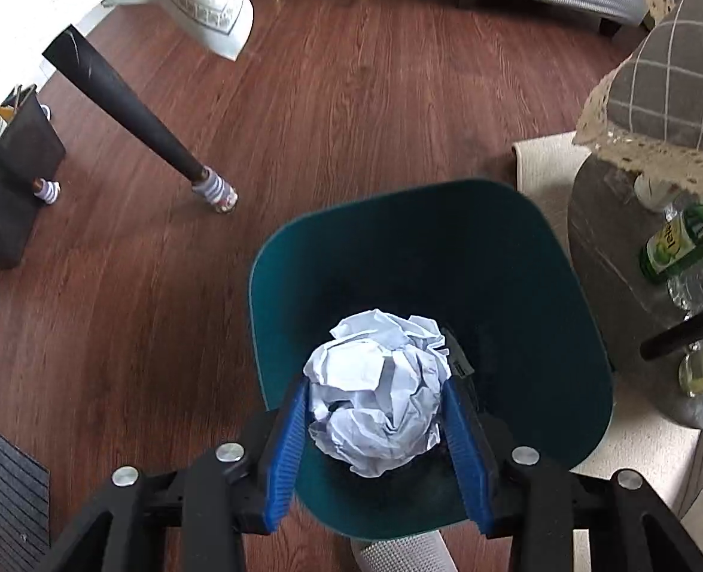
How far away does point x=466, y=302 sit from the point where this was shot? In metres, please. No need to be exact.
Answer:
approximately 0.43 metres
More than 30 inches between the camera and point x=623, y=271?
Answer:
nope
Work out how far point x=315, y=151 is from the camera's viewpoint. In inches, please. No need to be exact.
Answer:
approximately 25 inches
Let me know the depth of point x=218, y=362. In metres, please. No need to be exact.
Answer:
approximately 0.51 metres
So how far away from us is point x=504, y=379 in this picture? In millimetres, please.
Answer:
approximately 379 millimetres
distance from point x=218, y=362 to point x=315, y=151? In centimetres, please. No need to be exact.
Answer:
approximately 40 centimetres
